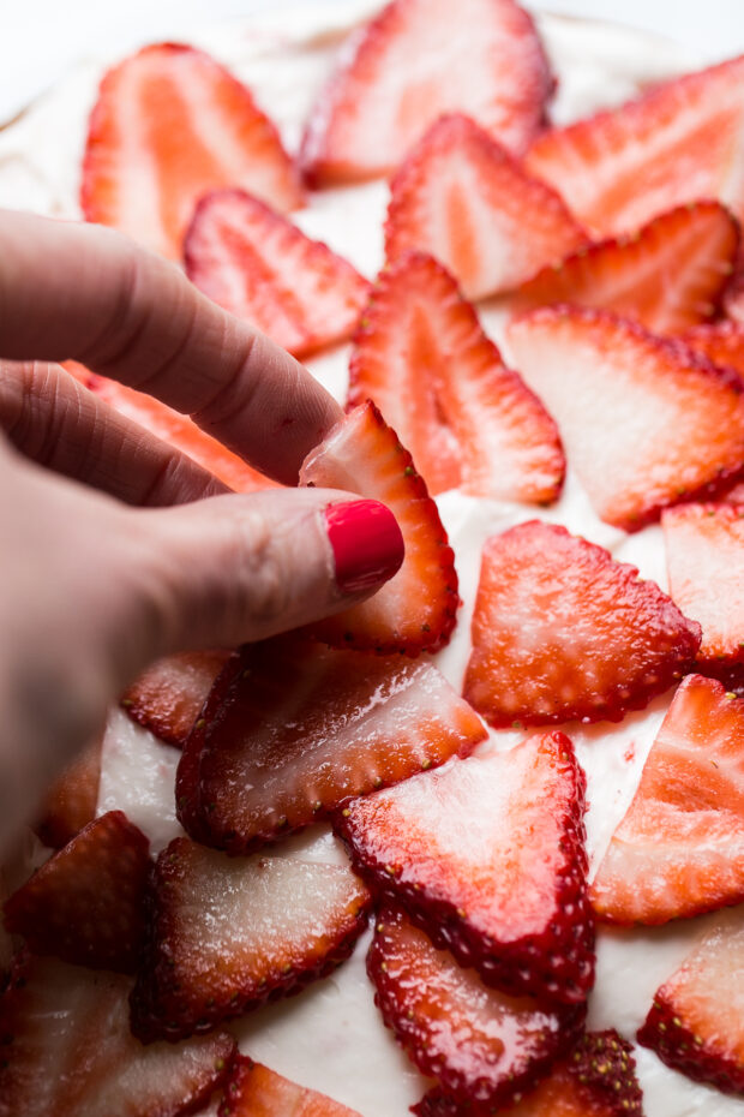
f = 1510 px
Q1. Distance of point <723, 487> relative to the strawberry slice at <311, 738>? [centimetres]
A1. 7.0 centimetres.

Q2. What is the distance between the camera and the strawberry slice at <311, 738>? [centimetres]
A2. 19.6 centimetres.

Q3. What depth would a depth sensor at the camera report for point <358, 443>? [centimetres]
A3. 18.8 centimetres.

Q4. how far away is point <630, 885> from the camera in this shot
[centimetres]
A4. 19.0 centimetres.

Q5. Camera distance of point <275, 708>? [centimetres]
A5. 19.7 centimetres.

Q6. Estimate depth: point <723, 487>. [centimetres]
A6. 21.7 centimetres.

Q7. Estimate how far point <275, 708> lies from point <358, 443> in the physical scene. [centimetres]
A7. 3.7 centimetres.

